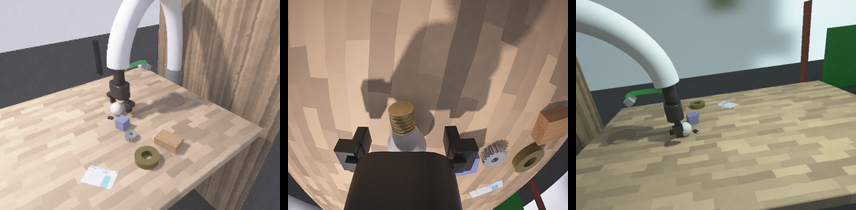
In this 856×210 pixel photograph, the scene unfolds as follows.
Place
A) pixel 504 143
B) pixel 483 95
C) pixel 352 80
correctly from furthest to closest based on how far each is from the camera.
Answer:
pixel 504 143 → pixel 483 95 → pixel 352 80

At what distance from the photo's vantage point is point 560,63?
0.151 metres

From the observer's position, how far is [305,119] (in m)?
0.170

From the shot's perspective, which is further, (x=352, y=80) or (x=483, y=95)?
(x=483, y=95)

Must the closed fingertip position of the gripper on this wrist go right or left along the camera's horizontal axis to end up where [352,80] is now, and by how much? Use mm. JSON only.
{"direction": "left", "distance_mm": 58}

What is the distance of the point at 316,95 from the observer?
0.498ft

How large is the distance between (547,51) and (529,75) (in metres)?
0.042

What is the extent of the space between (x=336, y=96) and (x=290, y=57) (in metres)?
0.079

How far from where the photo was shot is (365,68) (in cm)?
14.2

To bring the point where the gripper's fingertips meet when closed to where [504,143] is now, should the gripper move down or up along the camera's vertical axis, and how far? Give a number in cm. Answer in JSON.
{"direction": "down", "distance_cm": 3.1}

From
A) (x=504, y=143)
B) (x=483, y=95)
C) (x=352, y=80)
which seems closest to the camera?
(x=352, y=80)

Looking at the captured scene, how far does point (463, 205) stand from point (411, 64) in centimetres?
43.8

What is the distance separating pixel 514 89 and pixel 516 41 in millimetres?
60

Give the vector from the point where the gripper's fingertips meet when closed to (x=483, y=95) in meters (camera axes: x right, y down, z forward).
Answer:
(0.089, -0.043, 0.009)

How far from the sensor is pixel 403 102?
151mm

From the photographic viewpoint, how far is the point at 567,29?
12.3 centimetres

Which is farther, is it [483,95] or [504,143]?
[504,143]

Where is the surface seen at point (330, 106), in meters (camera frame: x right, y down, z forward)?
(-0.121, 0.001, 0.162)

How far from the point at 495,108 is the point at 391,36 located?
0.485 feet

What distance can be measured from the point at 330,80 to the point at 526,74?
23.3 cm

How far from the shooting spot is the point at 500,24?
0.412 ft

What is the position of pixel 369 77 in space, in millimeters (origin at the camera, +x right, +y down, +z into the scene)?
(-60, -29, 147)

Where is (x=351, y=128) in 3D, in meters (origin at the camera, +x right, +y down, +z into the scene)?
(-0.103, 0.031, 0.183)

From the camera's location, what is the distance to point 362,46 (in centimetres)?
12.9

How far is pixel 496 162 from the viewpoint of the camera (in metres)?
0.222
